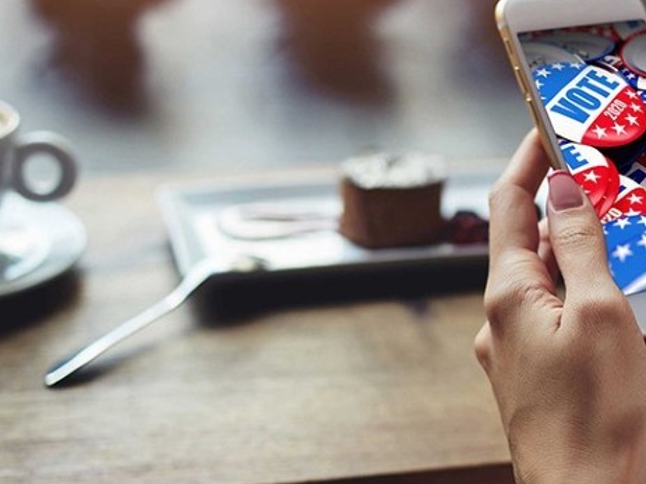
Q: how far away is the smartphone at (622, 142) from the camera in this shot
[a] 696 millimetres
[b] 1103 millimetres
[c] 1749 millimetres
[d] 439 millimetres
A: a
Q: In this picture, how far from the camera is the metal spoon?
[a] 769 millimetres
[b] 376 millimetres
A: a
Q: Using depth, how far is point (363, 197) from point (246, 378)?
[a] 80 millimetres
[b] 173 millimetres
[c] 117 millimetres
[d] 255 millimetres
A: c
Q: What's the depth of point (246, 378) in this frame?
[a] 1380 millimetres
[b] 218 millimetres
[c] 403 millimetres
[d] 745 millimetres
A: d
